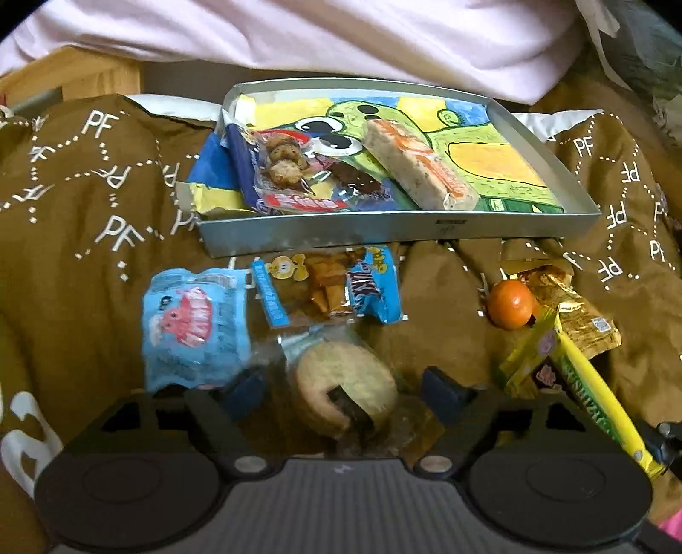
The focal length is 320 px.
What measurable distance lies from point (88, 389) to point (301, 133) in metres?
0.278

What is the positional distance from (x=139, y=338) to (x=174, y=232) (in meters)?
0.098

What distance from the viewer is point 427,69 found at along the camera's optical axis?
0.318m

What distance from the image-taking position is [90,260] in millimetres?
153

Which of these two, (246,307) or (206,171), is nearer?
(246,307)

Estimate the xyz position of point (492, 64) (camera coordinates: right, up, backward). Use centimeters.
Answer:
(21.7, 33.7, -33.2)

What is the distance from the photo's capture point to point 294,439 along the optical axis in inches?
5.06

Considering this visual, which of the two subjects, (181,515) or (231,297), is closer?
(181,515)

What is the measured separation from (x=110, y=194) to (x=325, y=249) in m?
0.173

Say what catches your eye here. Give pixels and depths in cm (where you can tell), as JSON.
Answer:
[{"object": "white-and-orange bar", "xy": [420, 166], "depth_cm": 22.0}, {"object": "silver tray", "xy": [384, 235], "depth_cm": 20.8}, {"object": "clear wrapper", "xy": [345, 384]}, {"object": "cookie bag", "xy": [290, 171], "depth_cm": 21.5}, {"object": "light blue packet", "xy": [194, 324], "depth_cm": 15.2}, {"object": "orange", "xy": [510, 305], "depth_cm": 18.3}]

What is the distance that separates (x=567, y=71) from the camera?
1.169 ft

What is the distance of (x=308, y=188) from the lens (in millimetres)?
222

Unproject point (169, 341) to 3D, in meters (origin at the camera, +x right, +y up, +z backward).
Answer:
(-0.088, -0.023, -0.142)

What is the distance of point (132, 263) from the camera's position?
168 millimetres

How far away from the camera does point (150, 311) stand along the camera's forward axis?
6.13 inches

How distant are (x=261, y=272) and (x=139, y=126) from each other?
0.684 feet

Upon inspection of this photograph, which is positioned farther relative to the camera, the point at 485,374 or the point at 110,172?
the point at 110,172

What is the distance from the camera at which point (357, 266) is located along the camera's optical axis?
18.6cm
